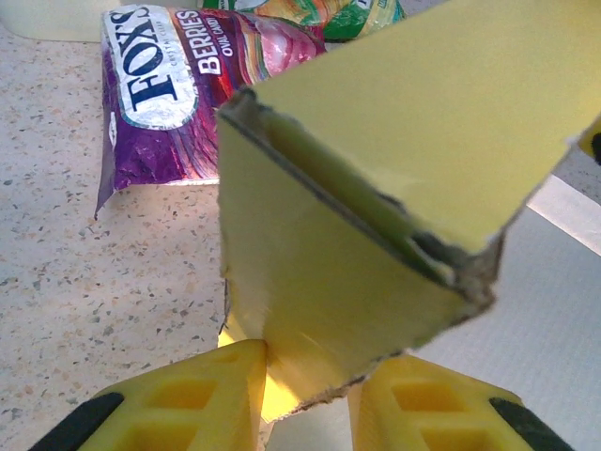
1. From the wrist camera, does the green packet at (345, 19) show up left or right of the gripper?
right
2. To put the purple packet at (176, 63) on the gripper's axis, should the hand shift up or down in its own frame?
up
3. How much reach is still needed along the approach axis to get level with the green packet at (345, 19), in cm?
23.6
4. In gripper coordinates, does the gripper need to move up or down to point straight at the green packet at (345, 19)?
up
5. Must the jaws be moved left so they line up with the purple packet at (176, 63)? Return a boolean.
True
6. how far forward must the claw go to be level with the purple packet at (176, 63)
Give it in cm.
11.4
